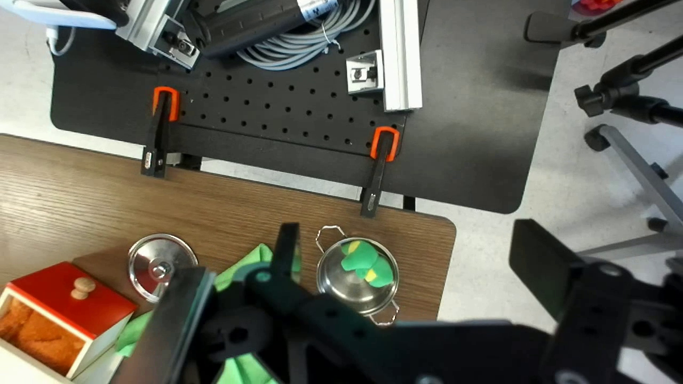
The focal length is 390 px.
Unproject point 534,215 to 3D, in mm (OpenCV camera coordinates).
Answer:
(567, 65, 1163)

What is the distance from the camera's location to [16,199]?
519mm

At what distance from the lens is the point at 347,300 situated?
492 millimetres

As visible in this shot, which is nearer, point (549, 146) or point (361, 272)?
point (361, 272)

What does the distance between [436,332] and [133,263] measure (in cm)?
52.0

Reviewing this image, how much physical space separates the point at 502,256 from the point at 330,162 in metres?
0.900

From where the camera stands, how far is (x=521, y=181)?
0.469 metres

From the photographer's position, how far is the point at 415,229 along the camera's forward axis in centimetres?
48.7

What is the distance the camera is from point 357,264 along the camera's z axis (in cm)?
45.2

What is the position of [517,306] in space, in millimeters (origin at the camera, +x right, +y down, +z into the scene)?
(534, 346, 1201)

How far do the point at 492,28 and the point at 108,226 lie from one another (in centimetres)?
53.7

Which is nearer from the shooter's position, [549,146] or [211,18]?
[211,18]

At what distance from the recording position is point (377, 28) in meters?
0.453

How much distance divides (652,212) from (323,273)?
1.127m

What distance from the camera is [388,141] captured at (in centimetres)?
45.8

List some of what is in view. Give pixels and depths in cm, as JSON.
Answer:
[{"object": "drawer", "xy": [64, 304], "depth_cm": 44.6}, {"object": "table", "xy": [32, 197], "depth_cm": 51.7}, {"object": "floor", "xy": [475, 278], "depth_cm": 120.5}]

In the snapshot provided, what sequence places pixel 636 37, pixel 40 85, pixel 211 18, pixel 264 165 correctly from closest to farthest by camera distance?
pixel 211 18, pixel 264 165, pixel 636 37, pixel 40 85

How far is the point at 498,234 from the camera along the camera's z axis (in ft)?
3.906
